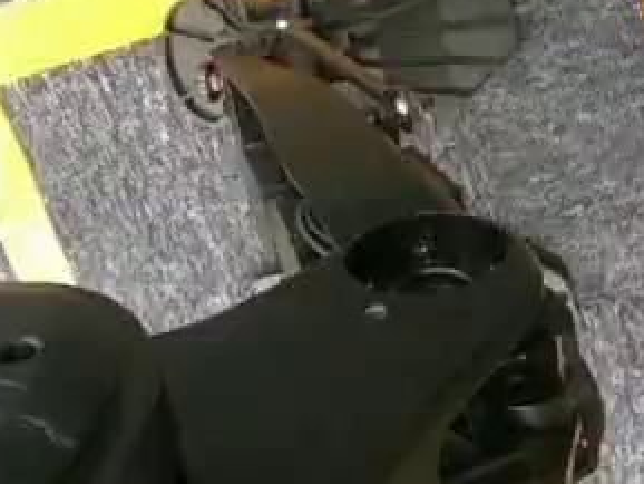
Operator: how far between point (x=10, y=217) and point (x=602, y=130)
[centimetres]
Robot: 34.7 cm
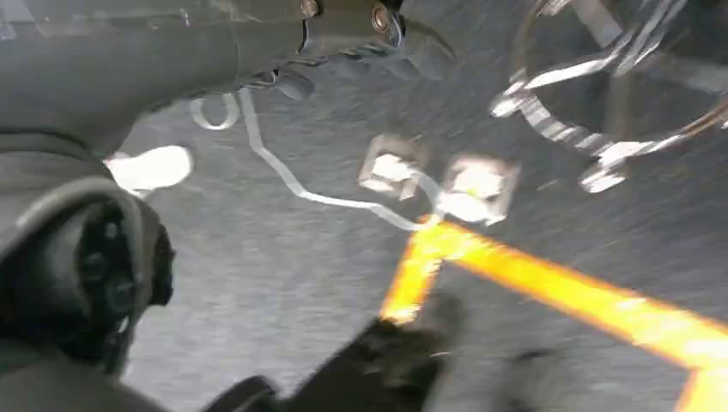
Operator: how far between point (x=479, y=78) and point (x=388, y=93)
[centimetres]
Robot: 17.2 cm
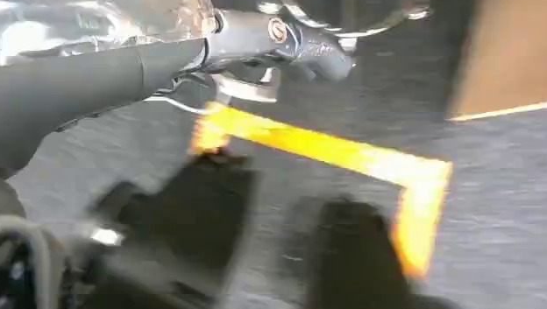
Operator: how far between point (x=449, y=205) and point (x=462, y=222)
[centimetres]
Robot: 3.5 cm
